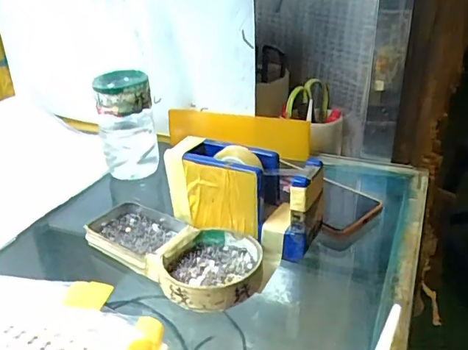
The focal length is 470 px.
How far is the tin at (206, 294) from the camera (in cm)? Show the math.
Endpoints: (149, 259), (262, 258)
Physical size ≈ 9.2 cm
Size in the image = √((262 − 149)² + (259 − 258)²) = 113 px
Depth = focal length × physical size ÷ size in the image = 470 × 9.2 ÷ 113 = 38.3 cm
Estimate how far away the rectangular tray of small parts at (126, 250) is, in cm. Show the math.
Endpoints: (84, 226), (156, 268)
Physical size ≈ 7.6 cm
Size in the image = √((156 − 84)² + (268 − 226)²) = 83 px
Depth = focal length × physical size ÷ size in the image = 470 × 7.6 ÷ 83 = 43.0 cm
